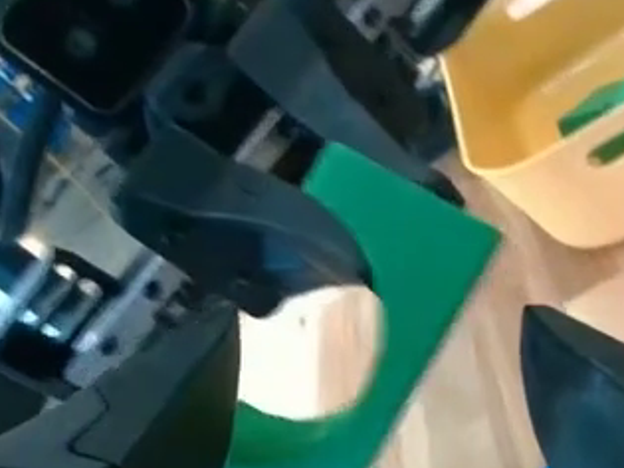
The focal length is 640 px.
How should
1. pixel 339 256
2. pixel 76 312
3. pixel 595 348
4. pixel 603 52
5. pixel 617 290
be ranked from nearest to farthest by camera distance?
pixel 595 348 < pixel 339 256 < pixel 76 312 < pixel 617 290 < pixel 603 52

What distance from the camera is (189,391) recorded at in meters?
0.077

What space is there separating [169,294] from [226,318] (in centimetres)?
9.5

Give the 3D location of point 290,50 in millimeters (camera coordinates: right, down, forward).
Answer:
(-5, -46, 160)

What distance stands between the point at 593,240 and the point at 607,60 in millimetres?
165

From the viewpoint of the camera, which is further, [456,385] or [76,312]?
[456,385]

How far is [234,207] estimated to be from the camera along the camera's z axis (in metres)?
0.137

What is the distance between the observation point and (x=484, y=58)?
0.429 m

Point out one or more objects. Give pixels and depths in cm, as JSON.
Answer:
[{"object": "half-round cutout", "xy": [310, 357], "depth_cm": 43.9}]

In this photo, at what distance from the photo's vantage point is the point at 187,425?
0.254 ft

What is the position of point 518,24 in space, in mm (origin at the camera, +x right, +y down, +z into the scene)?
(137, -140, 422)

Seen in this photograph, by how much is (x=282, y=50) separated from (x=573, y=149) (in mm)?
162

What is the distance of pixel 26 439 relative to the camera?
0.210 feet

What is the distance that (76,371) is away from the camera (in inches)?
7.24

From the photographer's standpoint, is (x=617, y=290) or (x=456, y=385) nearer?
(x=617, y=290)

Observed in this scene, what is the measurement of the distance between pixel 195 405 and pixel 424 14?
15.8 centimetres

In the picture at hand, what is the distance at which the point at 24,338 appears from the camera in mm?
184

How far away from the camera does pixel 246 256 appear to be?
15.9cm
